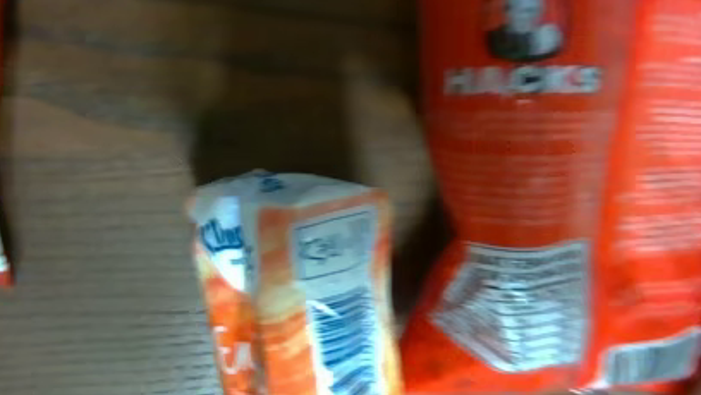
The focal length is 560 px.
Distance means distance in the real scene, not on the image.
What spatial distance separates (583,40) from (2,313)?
16.0cm

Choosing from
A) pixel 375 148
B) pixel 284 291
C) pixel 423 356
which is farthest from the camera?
pixel 375 148

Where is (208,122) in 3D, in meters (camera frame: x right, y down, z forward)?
(-0.037, -0.019, 0.150)

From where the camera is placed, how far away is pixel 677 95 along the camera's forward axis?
0.422 feet

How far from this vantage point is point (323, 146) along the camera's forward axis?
15.5 cm

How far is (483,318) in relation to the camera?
127mm

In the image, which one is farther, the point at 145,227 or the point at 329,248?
the point at 145,227

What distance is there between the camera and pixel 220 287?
124 millimetres

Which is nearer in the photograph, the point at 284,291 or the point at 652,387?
the point at 284,291

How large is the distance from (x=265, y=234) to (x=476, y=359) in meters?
0.059

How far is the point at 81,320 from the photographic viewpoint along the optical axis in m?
0.155

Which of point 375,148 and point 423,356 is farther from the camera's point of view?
point 375,148

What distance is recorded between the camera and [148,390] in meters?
0.162

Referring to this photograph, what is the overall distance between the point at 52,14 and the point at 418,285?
0.120m

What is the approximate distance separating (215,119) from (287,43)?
2.7 cm

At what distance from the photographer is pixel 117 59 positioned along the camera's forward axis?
14.4 cm

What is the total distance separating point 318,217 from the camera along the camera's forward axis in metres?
0.107

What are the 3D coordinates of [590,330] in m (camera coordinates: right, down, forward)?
(0.058, 0.032, 0.131)

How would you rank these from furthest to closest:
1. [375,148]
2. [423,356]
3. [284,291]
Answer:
[375,148]
[423,356]
[284,291]

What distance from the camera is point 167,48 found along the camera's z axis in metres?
0.145

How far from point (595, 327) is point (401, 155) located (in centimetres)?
6.8

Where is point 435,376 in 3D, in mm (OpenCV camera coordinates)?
(21, 44, 134)
